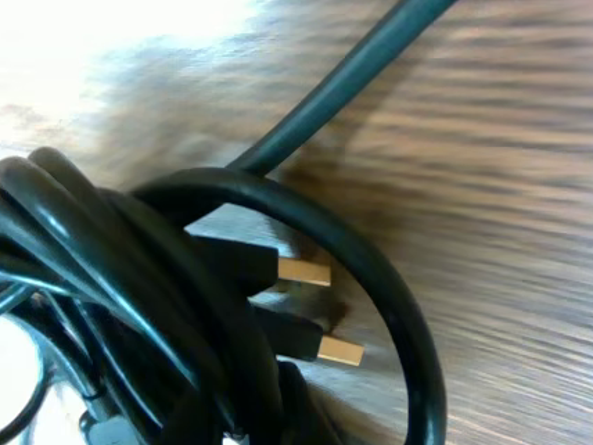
<question>Camera distance of the point at <344, 28>, in centimetres? Reply in plain English.</question>
<answer>The camera is 7.3 cm from the point at <344, 28>.</answer>
<question>For this image, determine the depth of the point at <268, 240>. I need it in centimetres. Reply in plain English.</question>
<answer>Close to 9.7 cm.</answer>
<question>depth check: the point at <3, 50> vs the point at <578, 308>, which is farther
Reply in plain English.</question>
<answer>The point at <3, 50> is more distant.</answer>
<question>Which is closer: the point at <265, 112>, the point at <539, 46>? Reply in plain English.</question>
<answer>The point at <539, 46> is closer to the camera.</answer>
<question>For this image, determine the depth of the point at <367, 277>. I need it in centimetres. Reply in plain English.</question>
<answer>Close to 7.6 cm.</answer>
<question>From the point at <344, 28>, how far is the point at <268, 240>, in centimetres? Reply in plain English.</question>
<answer>It comes to 4.5 cm.</answer>
